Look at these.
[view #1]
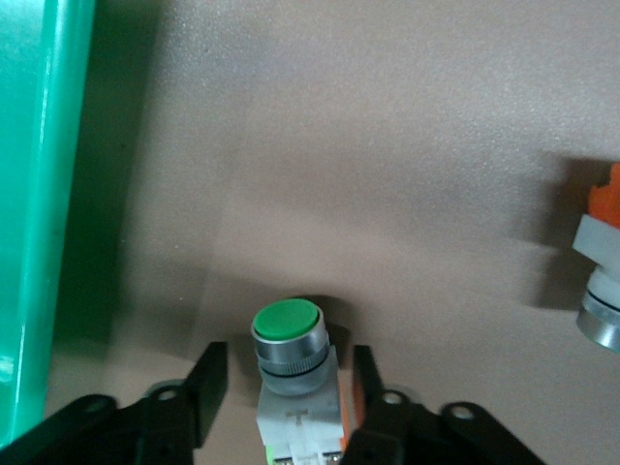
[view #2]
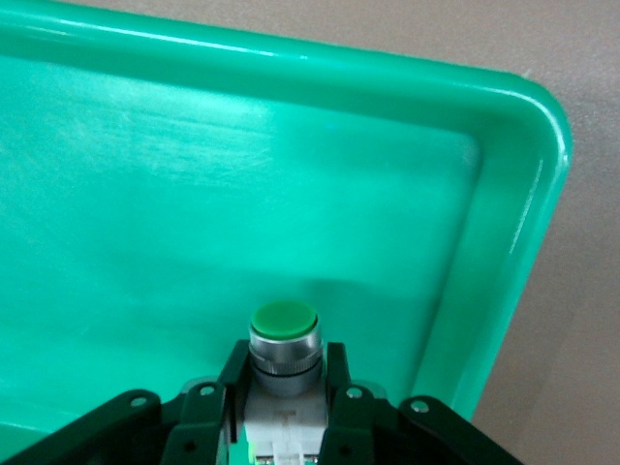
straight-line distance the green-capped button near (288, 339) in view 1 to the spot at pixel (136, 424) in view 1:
5 cm
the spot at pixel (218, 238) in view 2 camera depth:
17 cm
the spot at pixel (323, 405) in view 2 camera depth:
14 cm
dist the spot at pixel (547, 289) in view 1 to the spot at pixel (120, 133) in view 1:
17 cm
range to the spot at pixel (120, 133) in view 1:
13 cm
